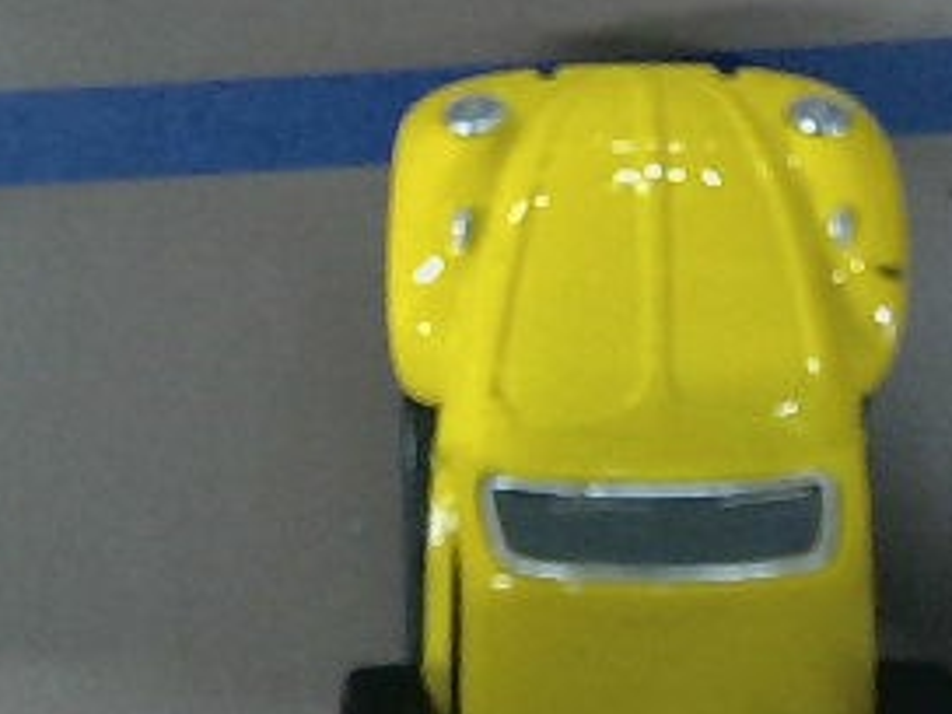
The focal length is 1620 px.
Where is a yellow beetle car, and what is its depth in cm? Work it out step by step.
Location: (649, 281)
Edges: (421, 530), (869, 530)
Span in the image = 869 - 421 = 448 px
Actual span: about 3.9 cm
Depth = focal length * actual span / span in the image = 1620 * 3.9 / 448 = 14.1 cm
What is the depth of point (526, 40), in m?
0.175
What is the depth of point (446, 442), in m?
0.142
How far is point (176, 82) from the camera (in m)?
0.175
